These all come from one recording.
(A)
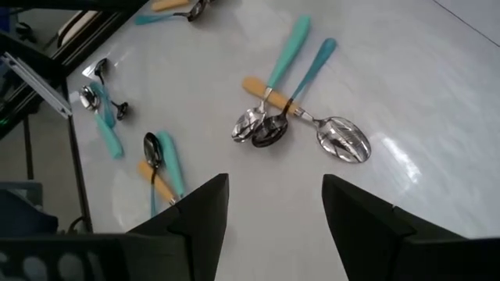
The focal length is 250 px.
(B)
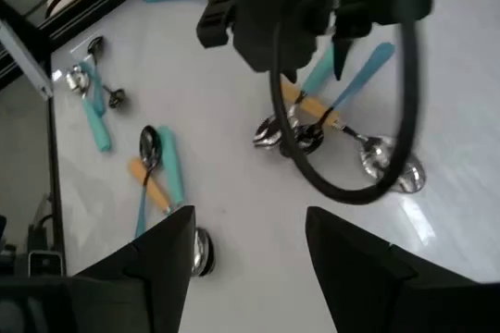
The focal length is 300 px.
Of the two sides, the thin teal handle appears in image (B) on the right.
